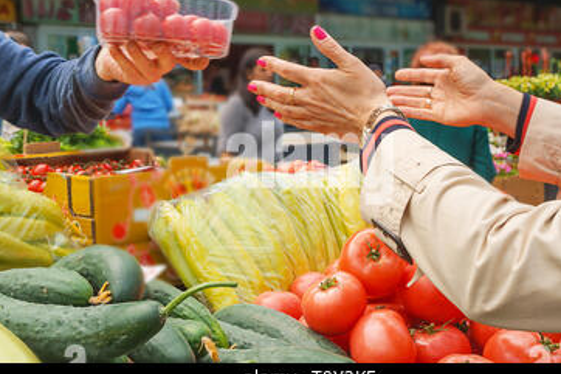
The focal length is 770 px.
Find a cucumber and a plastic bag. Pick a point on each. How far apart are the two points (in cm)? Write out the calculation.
Cucumber: at (278, 356), depth ~ 81.8 cm
Plastic bag: at (259, 230), depth ~ 107.5 cm
Gap across the image ~ 12.4 cm
Depth gap = 107.5 - 81.8 = 25.7 cm
Straight-line distance = sqrt(gap across the image**2 + depth gap**2) = sqrt(12.4**2 + 25.7**2) = 28.5 cm
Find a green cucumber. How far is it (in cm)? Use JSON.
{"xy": [81, 323], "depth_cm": 72.9}
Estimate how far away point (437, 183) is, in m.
0.72
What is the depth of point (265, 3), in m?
0.90
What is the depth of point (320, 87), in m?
0.84
